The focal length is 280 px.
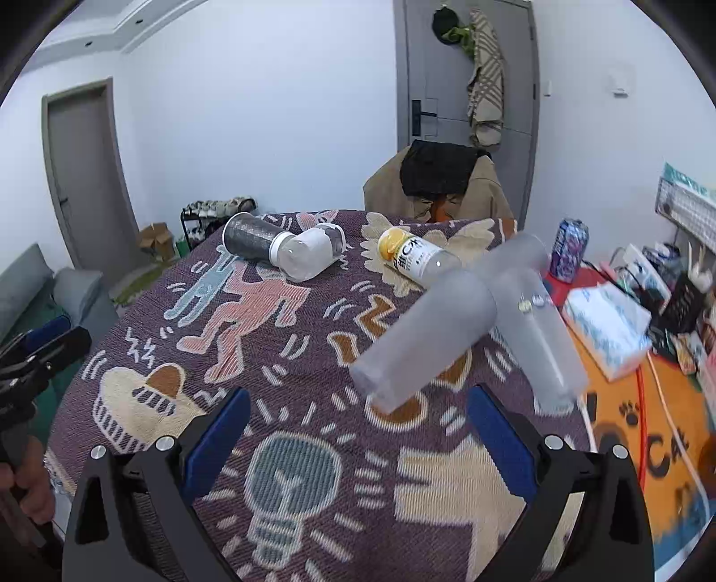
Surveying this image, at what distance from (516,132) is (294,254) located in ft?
5.53

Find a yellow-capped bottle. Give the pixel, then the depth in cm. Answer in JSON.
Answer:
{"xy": [412, 254], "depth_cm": 37.8}

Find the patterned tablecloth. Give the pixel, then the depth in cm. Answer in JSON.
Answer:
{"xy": [313, 515], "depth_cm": 16.7}

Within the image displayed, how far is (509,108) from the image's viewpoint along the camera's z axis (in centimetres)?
114.6

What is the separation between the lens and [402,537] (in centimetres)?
14.9

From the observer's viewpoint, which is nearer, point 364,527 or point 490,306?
point 364,527

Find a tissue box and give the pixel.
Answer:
(609, 322)

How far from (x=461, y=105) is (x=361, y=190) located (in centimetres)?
87.6

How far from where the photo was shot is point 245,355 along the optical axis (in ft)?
1.00

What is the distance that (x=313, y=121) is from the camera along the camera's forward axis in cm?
145.4

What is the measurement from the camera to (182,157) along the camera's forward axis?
1671 millimetres

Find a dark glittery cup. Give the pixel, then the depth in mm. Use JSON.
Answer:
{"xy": [251, 234], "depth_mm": 439}

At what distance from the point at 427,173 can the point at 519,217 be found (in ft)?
3.58

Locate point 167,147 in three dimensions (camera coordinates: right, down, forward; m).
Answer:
(-1.605, -1.345, 1.603)

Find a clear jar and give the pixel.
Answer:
(309, 254)

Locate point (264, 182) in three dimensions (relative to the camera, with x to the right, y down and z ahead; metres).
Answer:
(-0.670, -0.897, 1.760)

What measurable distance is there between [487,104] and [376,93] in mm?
659

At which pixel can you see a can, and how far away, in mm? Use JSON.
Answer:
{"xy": [568, 248], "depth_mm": 377}

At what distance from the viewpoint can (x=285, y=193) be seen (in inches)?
70.79

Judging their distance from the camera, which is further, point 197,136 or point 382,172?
point 197,136

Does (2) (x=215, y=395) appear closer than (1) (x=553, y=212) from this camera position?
Yes

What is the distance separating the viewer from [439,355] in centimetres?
24.0

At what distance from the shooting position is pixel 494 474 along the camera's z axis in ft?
0.59
